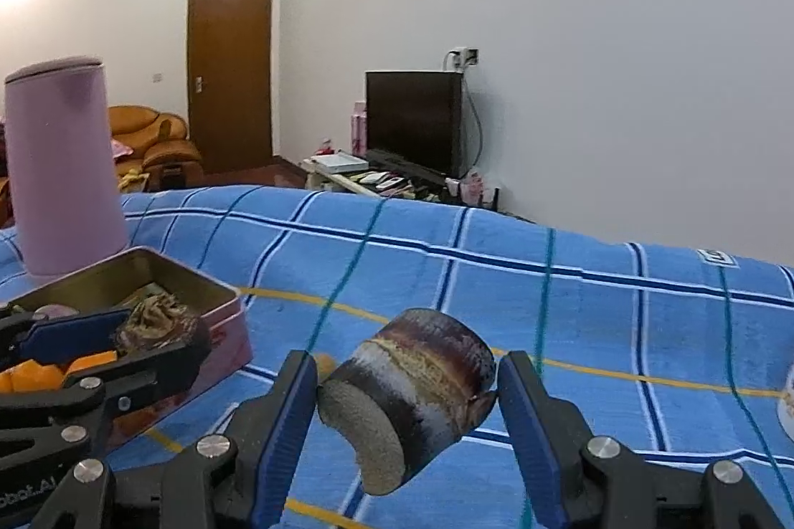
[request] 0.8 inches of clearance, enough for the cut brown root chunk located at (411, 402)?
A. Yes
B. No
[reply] B
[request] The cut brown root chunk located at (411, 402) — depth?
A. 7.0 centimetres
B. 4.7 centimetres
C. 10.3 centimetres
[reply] C
